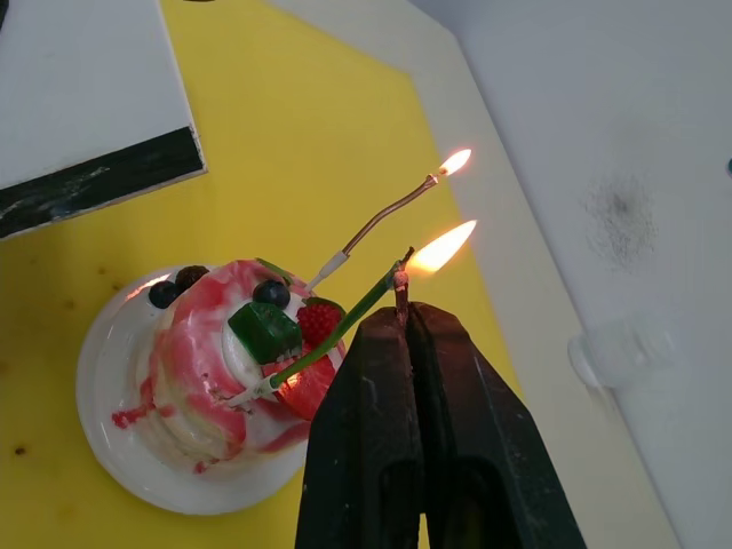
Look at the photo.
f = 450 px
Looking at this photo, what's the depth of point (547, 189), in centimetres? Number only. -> 68.2
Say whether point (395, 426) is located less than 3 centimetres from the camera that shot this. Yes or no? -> no
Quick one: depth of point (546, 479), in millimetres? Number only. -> 59
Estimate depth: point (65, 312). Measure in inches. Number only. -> 7.9
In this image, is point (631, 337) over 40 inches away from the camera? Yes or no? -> no
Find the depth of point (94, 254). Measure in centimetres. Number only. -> 21.9
